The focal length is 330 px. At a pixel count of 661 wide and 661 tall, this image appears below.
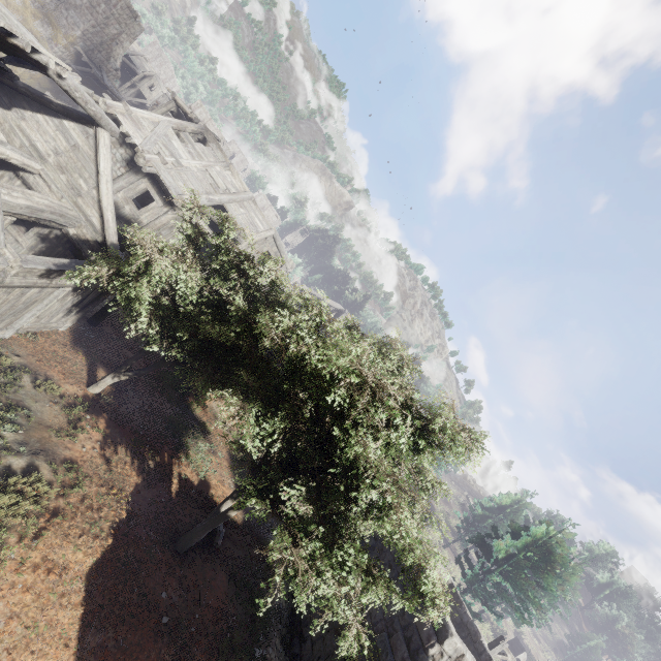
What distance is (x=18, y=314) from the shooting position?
9.85 m

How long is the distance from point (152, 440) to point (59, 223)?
26.6ft

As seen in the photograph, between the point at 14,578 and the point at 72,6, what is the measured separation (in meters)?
34.6

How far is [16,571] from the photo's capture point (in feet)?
19.8

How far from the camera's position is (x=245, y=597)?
32.7ft

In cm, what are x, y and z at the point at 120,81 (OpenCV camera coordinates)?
(-2965, -3519, 4662)

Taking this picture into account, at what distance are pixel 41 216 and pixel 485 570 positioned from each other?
29850 mm

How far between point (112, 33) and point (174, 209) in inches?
848

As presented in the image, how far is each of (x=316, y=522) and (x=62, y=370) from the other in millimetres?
9959

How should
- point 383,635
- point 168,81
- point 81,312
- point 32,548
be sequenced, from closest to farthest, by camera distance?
point 32,548
point 383,635
point 81,312
point 168,81

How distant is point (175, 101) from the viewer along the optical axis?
63.4 feet

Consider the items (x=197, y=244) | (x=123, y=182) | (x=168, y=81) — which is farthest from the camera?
(x=168, y=81)

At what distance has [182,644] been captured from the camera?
24.8 feet

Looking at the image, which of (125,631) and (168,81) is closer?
(125,631)

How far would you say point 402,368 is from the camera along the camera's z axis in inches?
398

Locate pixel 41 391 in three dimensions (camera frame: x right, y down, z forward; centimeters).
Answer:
(-841, 179, 963)

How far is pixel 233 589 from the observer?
977 cm

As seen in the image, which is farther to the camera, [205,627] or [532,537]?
[532,537]

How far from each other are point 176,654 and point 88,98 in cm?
1536

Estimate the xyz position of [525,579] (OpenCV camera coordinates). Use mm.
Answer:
(12518, 16037, 21250)

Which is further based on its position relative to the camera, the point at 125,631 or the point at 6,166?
the point at 6,166

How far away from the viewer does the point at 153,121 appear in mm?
16000

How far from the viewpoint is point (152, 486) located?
32.9 feet
